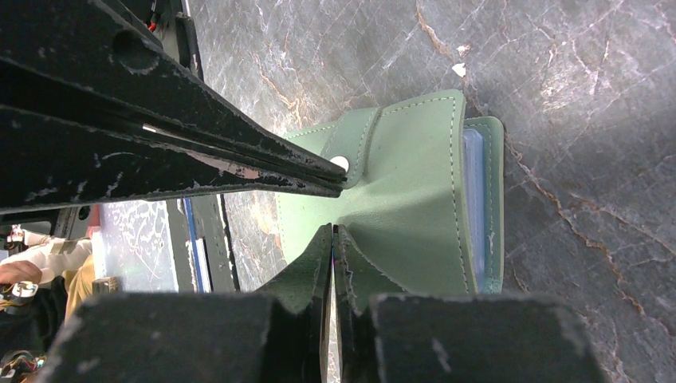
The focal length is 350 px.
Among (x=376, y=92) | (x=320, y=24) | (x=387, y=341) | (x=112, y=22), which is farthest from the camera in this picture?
(x=320, y=24)

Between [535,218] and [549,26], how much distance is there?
0.063 m

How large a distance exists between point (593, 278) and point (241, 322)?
11.7 centimetres

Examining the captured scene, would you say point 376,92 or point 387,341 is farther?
point 376,92

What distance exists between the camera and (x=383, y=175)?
12.7cm

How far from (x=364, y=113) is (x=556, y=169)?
7.1cm

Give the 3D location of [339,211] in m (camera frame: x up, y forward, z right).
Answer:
(-0.008, 0.142, 0.002)

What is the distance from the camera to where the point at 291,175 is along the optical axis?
0.363 feet

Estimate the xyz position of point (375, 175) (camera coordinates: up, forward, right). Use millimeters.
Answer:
(7, 129, 15)

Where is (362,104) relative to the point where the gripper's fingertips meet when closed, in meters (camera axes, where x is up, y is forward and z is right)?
(0.061, 0.021, 0.014)

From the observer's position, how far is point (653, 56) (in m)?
0.095

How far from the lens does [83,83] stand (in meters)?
0.066

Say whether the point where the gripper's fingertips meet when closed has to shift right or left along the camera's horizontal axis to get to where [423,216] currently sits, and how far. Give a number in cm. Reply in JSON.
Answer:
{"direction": "right", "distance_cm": 3.1}

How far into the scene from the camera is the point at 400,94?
155 millimetres

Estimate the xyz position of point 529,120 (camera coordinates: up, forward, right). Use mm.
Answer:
(25, 117, 66)

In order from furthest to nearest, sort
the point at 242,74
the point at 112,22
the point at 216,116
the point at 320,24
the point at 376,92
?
the point at 242,74 > the point at 320,24 > the point at 376,92 > the point at 216,116 > the point at 112,22

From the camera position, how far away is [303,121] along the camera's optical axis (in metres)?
0.204

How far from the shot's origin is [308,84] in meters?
0.199

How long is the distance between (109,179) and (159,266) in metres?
0.365

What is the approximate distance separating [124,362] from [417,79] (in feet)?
0.475

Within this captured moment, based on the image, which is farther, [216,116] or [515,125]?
[515,125]

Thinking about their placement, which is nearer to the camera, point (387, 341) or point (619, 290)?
point (387, 341)

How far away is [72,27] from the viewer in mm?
63

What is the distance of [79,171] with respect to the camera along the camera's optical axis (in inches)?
2.73

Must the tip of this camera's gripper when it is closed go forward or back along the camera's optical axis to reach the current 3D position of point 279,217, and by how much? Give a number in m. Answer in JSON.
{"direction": "forward", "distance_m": 0.025}

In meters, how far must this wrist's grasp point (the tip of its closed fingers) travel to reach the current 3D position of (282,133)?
0.093
